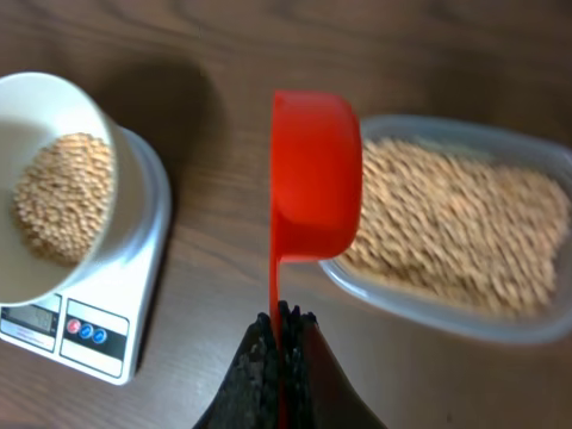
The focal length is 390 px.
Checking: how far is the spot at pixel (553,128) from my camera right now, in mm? It's 293 millimetres away.
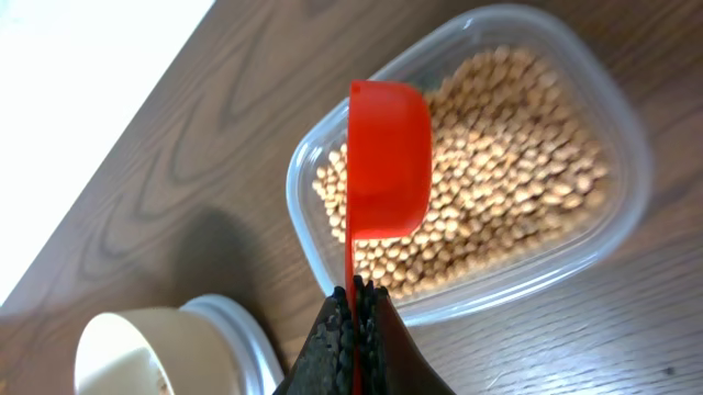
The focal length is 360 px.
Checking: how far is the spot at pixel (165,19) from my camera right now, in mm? It's 336 millimetres away.
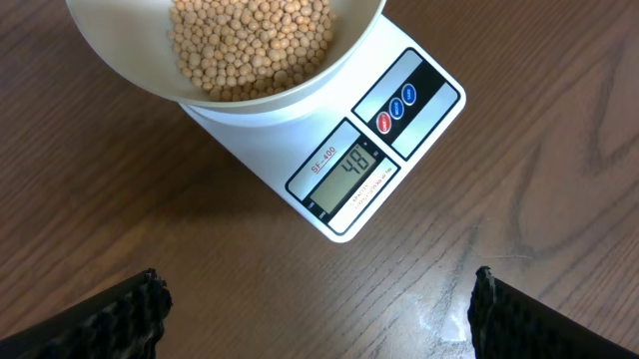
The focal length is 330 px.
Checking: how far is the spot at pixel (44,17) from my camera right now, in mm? It's 265 millimetres away.
